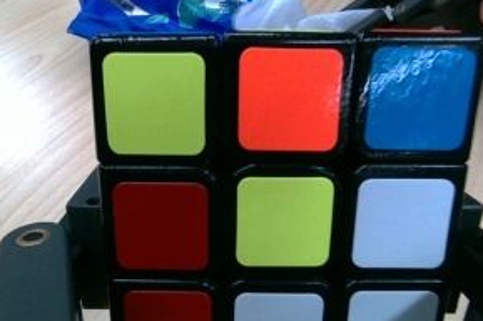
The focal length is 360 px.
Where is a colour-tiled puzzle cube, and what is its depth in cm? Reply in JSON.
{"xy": [284, 137], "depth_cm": 6.5}
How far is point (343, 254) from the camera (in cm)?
6.8
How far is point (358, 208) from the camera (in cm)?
6.6
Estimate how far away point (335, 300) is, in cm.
7.0
